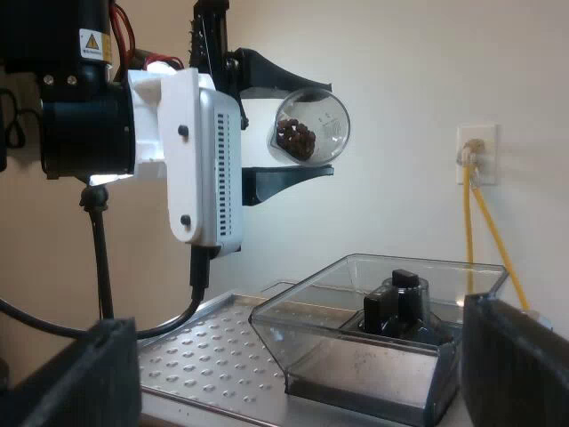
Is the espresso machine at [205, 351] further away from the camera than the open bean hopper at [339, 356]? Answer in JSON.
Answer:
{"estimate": true}
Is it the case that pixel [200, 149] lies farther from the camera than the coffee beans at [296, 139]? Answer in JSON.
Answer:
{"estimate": false}
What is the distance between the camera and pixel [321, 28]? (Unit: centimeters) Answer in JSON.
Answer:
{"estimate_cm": 127.7}
